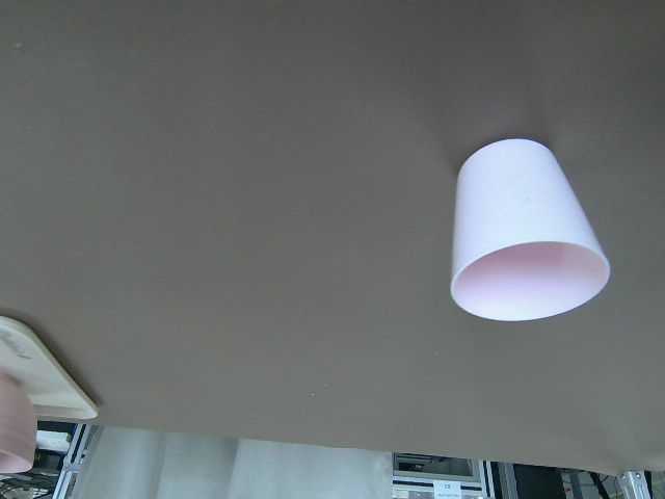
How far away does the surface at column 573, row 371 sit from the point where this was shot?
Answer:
533 mm
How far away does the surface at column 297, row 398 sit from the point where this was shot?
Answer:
645 mm
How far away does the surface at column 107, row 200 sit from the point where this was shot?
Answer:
341 mm
